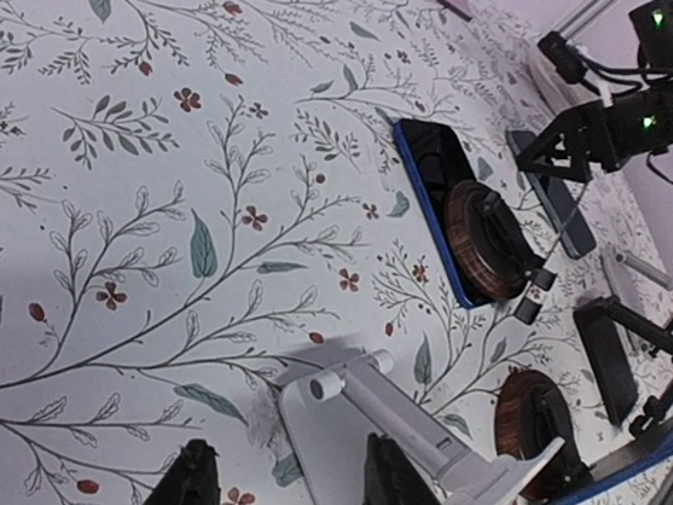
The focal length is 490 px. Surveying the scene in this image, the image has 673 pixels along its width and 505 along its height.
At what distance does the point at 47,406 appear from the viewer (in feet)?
0.510

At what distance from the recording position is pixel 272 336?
8.92 inches

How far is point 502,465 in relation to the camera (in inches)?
6.82

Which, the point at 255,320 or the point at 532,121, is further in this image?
the point at 532,121

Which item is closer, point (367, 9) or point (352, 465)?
point (352, 465)

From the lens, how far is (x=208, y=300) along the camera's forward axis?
214 millimetres

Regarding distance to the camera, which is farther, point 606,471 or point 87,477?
point 606,471

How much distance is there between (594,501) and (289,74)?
1.320 ft

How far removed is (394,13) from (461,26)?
13.7 cm

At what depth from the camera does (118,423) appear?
6.68 inches

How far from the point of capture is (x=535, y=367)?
33.9cm

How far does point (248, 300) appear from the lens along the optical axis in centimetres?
22.7

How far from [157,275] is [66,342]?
5.2 centimetres

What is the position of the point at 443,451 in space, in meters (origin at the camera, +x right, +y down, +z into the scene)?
(0.043, 0.078, 0.178)

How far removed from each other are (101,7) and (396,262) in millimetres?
241

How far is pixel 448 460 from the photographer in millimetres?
175

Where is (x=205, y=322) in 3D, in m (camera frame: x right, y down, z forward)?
(-0.058, 0.032, 0.210)

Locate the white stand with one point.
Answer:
[373, 427]
